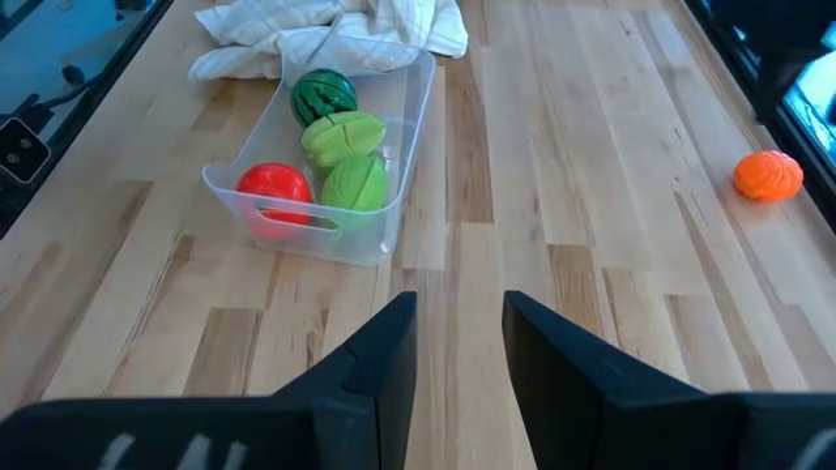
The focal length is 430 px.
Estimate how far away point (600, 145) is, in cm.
43.9
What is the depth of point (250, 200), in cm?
28.9
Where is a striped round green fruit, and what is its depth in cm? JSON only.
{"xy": [323, 95], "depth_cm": 38.0}
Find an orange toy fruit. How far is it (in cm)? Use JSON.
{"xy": [767, 171], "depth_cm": 38.7}
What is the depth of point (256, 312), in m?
0.314
